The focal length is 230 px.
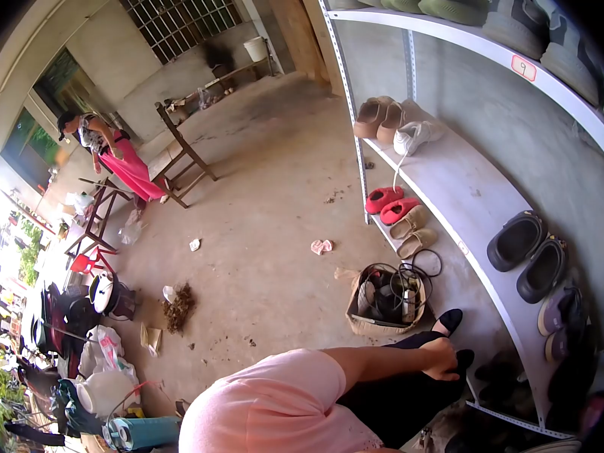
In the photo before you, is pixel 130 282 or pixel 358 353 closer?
pixel 358 353

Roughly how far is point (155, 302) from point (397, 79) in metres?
2.229

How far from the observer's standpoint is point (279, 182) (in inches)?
70.57

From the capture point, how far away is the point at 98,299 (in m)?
1.262

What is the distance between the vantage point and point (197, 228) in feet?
5.870

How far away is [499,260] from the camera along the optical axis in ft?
1.236

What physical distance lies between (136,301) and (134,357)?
485 millimetres

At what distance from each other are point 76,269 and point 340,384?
267.2 centimetres

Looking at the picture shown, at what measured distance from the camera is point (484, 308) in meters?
0.711

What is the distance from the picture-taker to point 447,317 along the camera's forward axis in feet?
2.516

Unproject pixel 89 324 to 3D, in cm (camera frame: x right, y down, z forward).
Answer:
(-208.7, 93.1, 140.4)

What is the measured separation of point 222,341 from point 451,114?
5.400 ft

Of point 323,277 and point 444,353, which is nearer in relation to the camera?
point 444,353

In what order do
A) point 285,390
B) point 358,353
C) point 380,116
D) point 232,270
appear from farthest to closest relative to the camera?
point 232,270
point 380,116
point 358,353
point 285,390

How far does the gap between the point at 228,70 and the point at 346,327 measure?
4345 millimetres

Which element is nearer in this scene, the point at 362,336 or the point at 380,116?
the point at 380,116

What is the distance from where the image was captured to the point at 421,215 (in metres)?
1.048

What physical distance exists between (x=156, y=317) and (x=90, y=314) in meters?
0.955

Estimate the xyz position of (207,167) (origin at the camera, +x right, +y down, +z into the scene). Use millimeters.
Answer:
(-908, -584, 2078)

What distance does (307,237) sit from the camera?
1.434 meters

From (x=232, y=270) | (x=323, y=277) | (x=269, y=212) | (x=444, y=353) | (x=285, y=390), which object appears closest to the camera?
(x=285, y=390)

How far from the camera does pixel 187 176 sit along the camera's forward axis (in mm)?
2393

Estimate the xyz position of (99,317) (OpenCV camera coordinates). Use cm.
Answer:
(-190.2, 82.2, 143.1)
